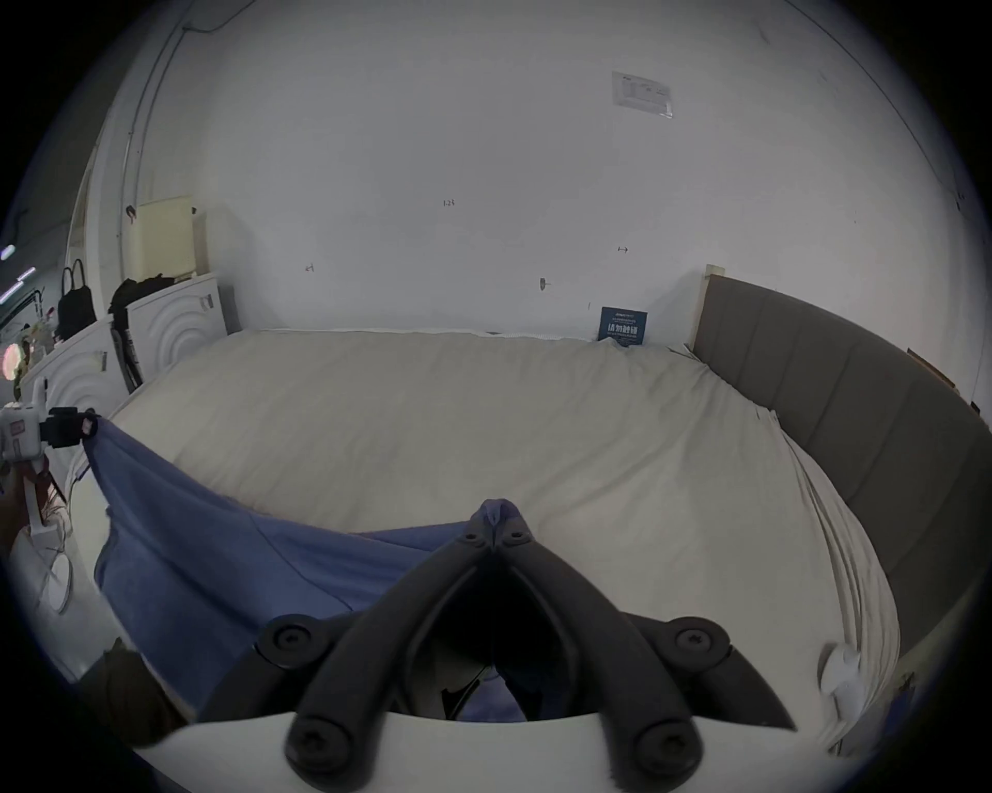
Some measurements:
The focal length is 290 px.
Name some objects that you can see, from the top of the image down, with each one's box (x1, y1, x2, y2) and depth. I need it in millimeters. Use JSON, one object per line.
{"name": "dark blue sign", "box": [598, 307, 647, 346], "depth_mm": 1011}
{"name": "beige bed sheet", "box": [114, 331, 898, 746], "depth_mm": 355}

